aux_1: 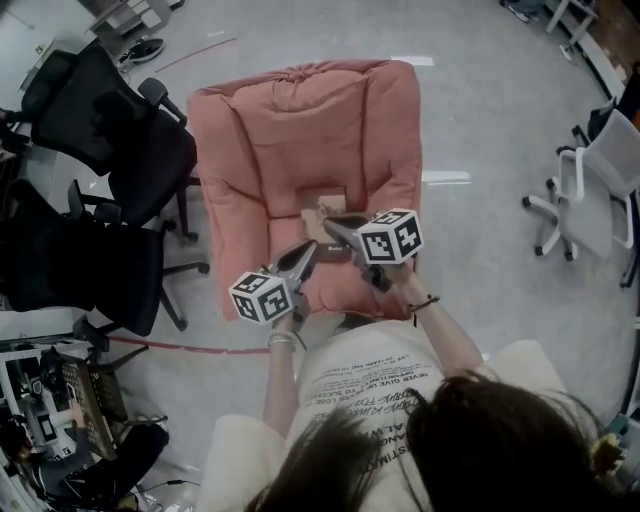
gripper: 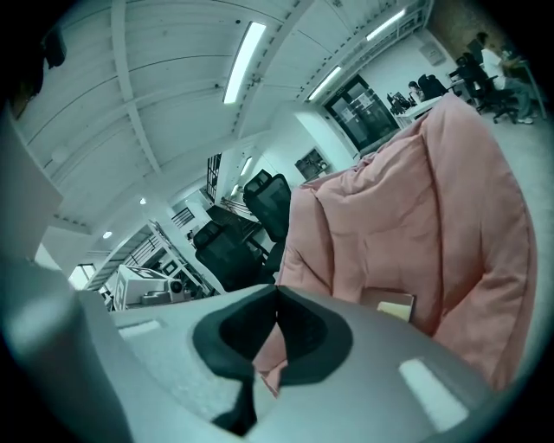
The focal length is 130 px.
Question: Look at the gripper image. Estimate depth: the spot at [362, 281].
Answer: 0.37 metres

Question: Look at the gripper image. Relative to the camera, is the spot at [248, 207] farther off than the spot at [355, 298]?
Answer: yes

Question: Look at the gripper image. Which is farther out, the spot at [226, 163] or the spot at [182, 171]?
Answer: the spot at [226, 163]

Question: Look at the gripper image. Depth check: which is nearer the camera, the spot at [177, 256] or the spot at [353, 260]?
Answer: the spot at [353, 260]

